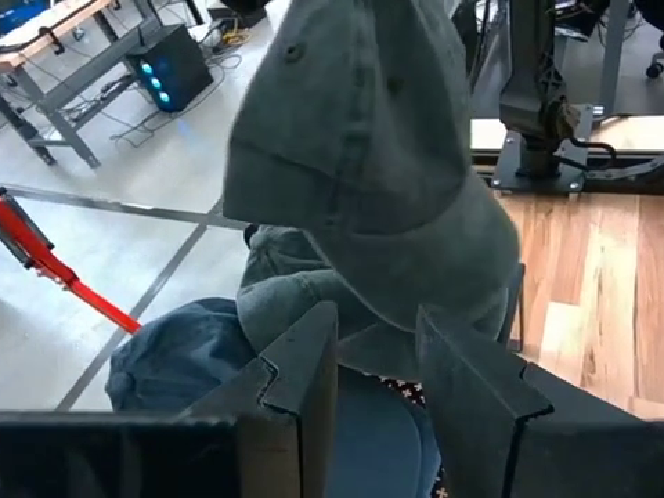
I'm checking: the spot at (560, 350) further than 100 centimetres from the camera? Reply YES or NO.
NO.
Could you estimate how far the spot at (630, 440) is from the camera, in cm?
4.0 centimetres, roughly.
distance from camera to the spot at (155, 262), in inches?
Somewhere near 90.8 inches.
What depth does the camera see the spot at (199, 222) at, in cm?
Its depth is about 242.4 centimetres.
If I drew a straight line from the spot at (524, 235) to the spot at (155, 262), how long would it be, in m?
My estimate is 2.053 metres.
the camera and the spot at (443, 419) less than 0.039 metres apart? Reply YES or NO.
NO.
